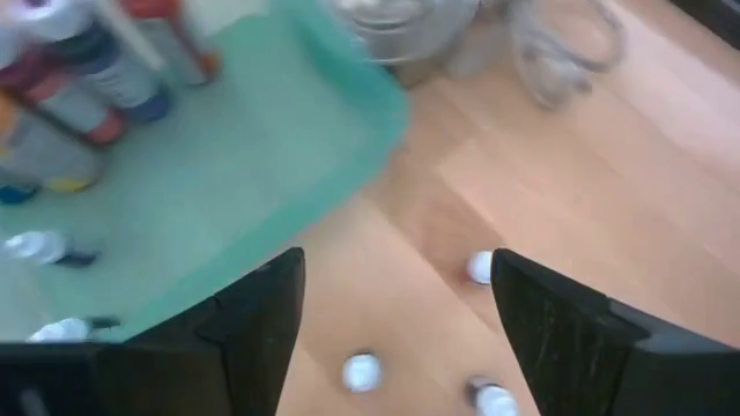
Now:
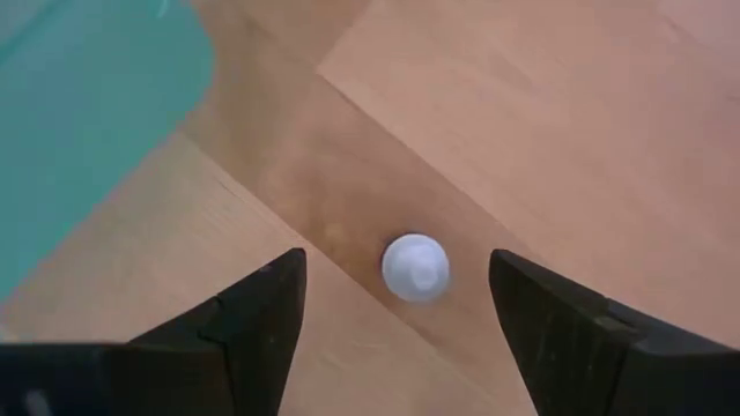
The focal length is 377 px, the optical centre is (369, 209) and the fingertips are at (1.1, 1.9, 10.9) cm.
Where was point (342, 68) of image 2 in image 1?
[450, 171]
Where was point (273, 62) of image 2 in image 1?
[412, 163]
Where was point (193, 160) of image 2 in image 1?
[371, 211]
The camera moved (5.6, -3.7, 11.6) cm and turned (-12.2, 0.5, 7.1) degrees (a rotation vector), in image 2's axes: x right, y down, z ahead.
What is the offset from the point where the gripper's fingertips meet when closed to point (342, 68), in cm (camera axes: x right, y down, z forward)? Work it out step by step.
In image 1: (450, 171)
Lens distortion: small
Corrected for the turn = (450, 171) rotated by (12.2, -0.5, -7.1) degrees = (440, 77)
Disparity in x = 440 − 342 = 98 px
Pixels from centre = 440 − 369 = 71 px
Depth = (focal length × move right − pixels from centre × move ahead) ÷ disparity = (377 × 5.6 − 71 × 11.6) ÷ 98 = (2111.2 − 823.6) ÷ 98 = 1287.6 ÷ 98 = 13.1 cm
Right of the camera = (x − centre x) × depth ÷ focal length = (342 − 369) × 13.1 ÷ 377 = -0.9 cm
Down from the camera = (y − centre y) × depth ÷ focal length = (68 − 209) × 13.1 ÷ 377 = -4.9 cm
From the fingertips = (right, down, depth) − fingertips = (-0.9, -4.9, 13.1) − (1.1, 1.9, 10.9) = (-2.0, -6.8, 2.2) cm
Is that point where the fingertips would close? no
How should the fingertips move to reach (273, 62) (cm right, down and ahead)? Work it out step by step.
In image 1: (412, 163)
Lens distortion: small
Corrected for the turn = (412, 163) rotated by (12.2, -0.5, -7.1) degrees = (399, 73)
Disparity in x = 399 − 273 = 126 px
Pixels from centre = 399 − 369 = 30 px
Depth = (focal length × move right − pixels from centre × move ahead) ÷ disparity = (377 × 5.6 − 30 × 11.6) ÷ 126 = (2111.2 − 348) ÷ 126 = 1763.2 ÷ 126 = 14.0 cm
Right of the camera = (x − centre x) × depth ÷ focal length = (273 − 369) × 14.0 ÷ 377 = -3.6 cm
Down from the camera = (y − centre y) × depth ÷ focal length = (62 − 209) × 14.0 ÷ 377 = -5.5 cm
From the fingertips = (right, down, depth) − fingertips = (-3.6, -5.5, 14.0) − (1.1, 1.9, 10.9) = (-4.7, -7.4, 3.1) cm
Is that point where the fingertips would close? no
